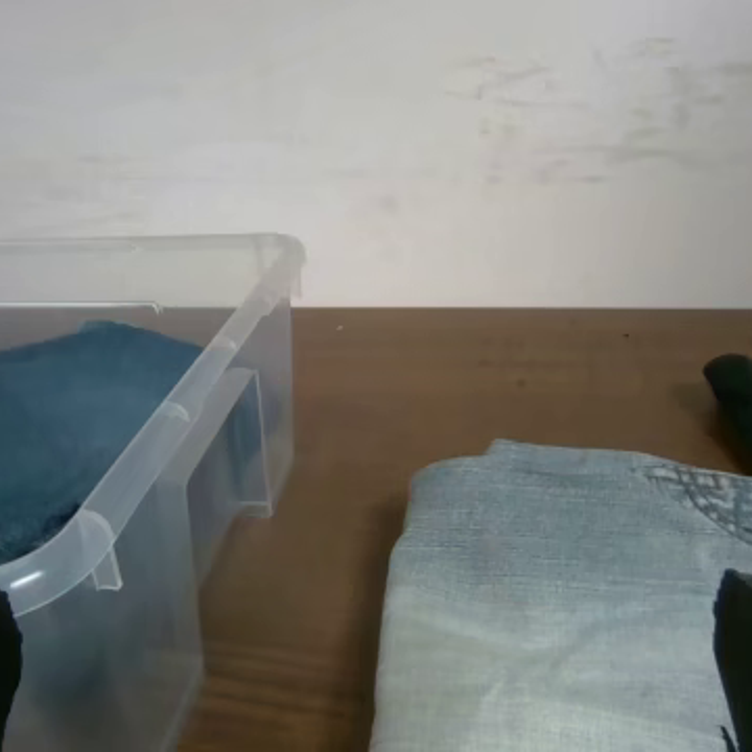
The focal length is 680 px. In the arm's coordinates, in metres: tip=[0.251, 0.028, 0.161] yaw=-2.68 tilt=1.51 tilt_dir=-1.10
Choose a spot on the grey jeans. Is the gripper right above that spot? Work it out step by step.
Grey jeans: at (565, 552)
Where the gripper would land: below the picture
Error right in the picture ≈ 0.082 m
Error up in the picture ≈ 0.139 m
Picture right, in the arm's axes = (cos(yaw), sin(yaw)) = (cos(-2.68), sin(-2.68)) = (-0.895, -0.445)
Picture up, in the arm's axes = (-sin(yaw), cos(yaw)) = (0.445, -0.895)
Move = error right × picture right + error up × picture up = 0.082 × (-0.895, -0.445) + 0.139 × (0.445, -0.895) = (-0.012, -0.161) m
Target = tip + move = (0.251, 0.028) + (-0.012, -0.161) = (0.239, -0.133) m
Distance to move = √((-0.012)² + (-0.161)²) = 0.161 m
Lined up (within 0.02 m)? 0.161 ≥ 0.02, so no
